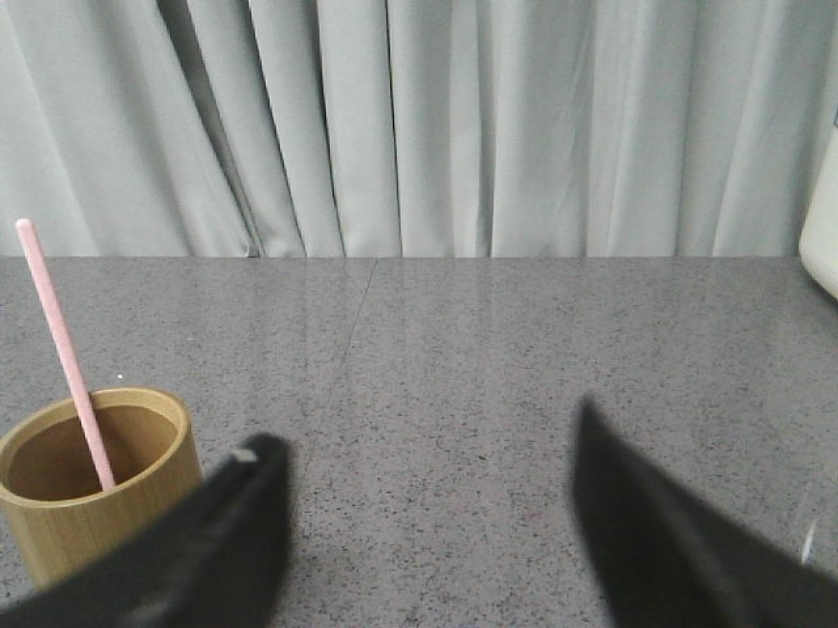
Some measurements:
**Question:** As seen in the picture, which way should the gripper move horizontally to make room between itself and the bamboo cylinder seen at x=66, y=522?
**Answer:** right

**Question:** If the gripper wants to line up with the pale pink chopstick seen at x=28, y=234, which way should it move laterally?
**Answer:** left

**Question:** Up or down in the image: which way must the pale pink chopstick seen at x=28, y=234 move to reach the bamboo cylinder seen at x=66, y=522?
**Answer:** down

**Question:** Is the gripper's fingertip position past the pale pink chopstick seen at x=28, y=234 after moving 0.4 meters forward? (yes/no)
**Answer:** yes

